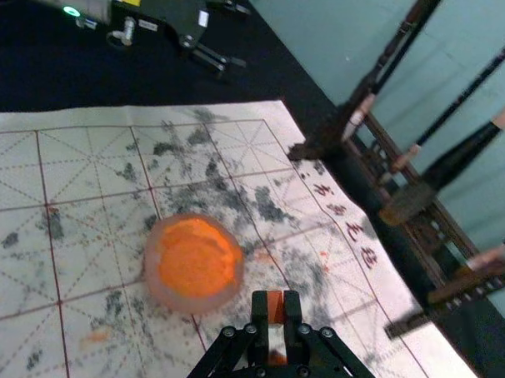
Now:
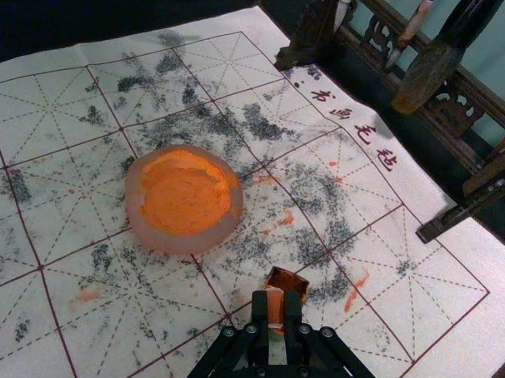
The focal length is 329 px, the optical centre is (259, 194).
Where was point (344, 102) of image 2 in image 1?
[340, 200]
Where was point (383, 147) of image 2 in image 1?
[367, 246]
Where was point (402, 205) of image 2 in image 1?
[375, 301]
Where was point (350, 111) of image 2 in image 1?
[344, 209]
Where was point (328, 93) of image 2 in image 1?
[328, 189]
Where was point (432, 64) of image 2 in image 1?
[415, 195]
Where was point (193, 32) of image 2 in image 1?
[224, 112]
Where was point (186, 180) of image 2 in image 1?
[199, 246]
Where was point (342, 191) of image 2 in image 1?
[328, 280]
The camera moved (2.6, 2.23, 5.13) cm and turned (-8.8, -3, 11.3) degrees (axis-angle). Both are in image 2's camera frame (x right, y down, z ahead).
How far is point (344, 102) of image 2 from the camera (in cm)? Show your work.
Same point in image 1: (340, 200)
Lens distortion: small
Without the rotation = (340, 200) rotated by (8.8, 3, -11.3) degrees = (354, 131)
Shift in y = 131 - 102 = 29 px
Pixels from centre = 131 - 194 = -63 px
Depth = (focal length * move down - pixels from centre * move ahead) / shift = (329 * 2.23 - (-63) * 5.13) / 29 = (733.67 - (-323.19)) / 29 = 1056.86 / 29 = 36.4 cm
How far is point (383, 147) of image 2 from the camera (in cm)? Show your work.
Same point in image 1: (367, 246)
Lens distortion: small
Without the rotation = (367, 246) rotated by (8.8, 3, -11.3) degrees = (389, 172)
Shift in y = 172 - 147 = 25 px
Pixels from centre = 172 - 194 = -22 px
Depth = (focal length * move down - pixels from centre * move ahead) / shift = (329 * 2.23 - (-22) * 5.13) / 25 = (733.67 - (-112.86)) / 25 = 846.53 / 25 = 33.9 cm
